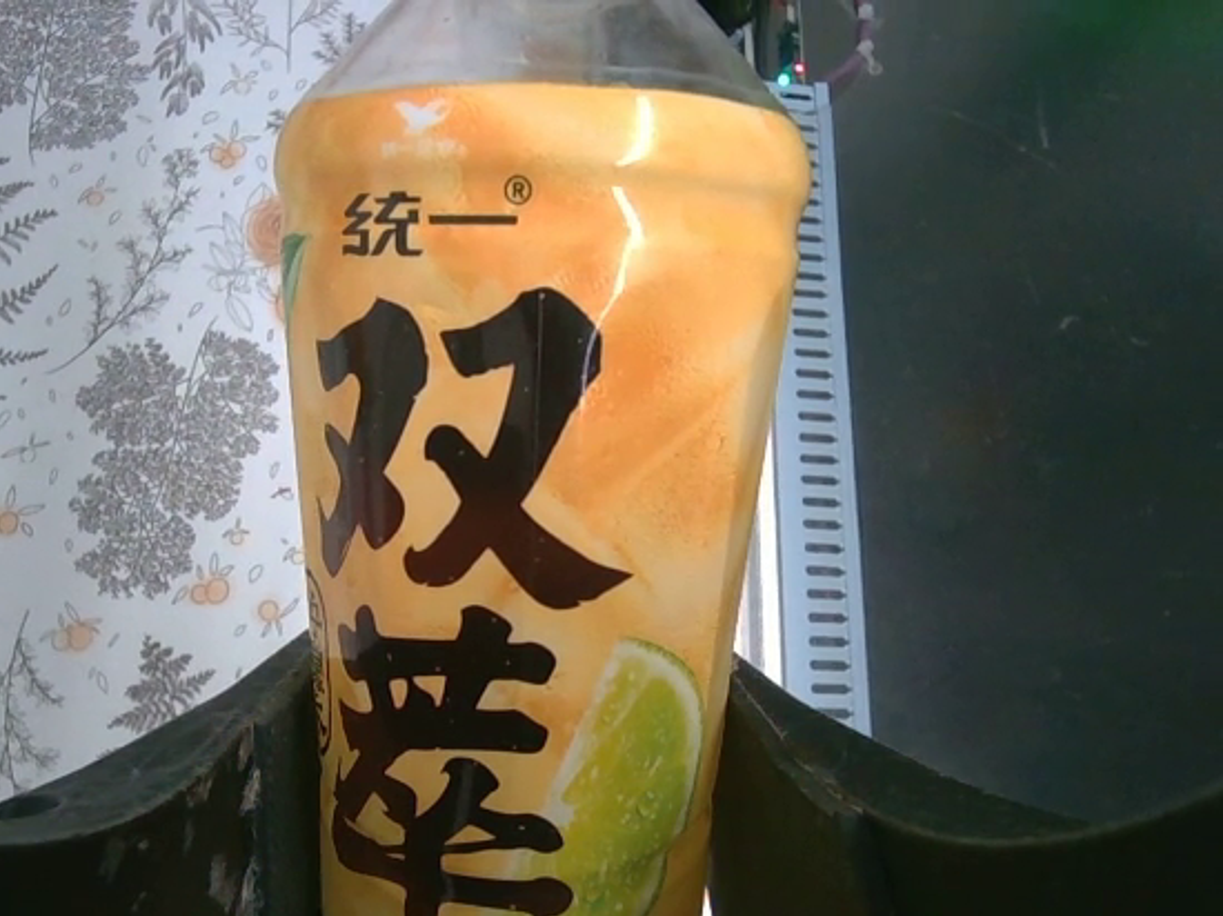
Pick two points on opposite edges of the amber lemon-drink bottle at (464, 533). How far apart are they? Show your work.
Actual size ≈ 4.8 cm
Endpoints: (305, 533), (748, 533)
Size in pixels = 748 - 305 = 443 px
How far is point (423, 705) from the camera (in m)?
0.09
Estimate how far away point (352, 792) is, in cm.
9.8
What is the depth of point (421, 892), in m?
0.10
